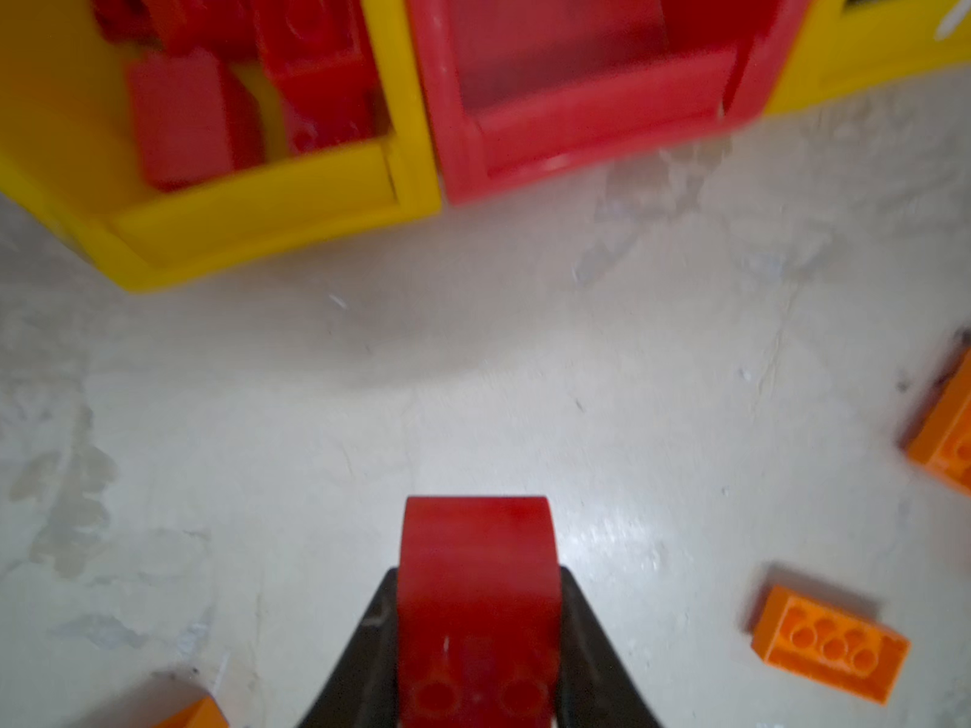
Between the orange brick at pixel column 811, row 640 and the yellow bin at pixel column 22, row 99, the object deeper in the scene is the orange brick.
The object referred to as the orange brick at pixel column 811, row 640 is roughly 6.8 centimeters long.
